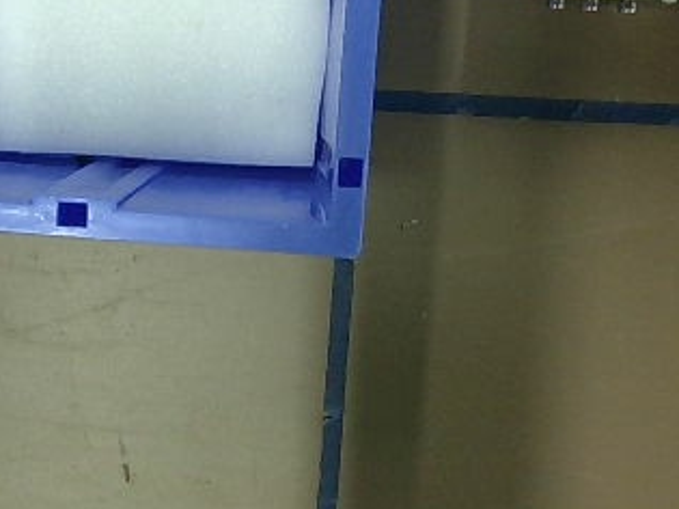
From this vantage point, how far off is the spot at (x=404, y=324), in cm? I'd estimate 48.9 centimeters.
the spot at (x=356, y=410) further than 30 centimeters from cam yes
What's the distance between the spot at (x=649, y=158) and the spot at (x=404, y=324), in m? 0.138 meters or so.
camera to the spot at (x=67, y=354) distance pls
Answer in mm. Roughly 485 millimeters.
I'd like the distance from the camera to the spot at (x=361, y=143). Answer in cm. The spot at (x=361, y=143) sits about 34.0 centimeters away.
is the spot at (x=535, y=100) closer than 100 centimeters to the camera yes
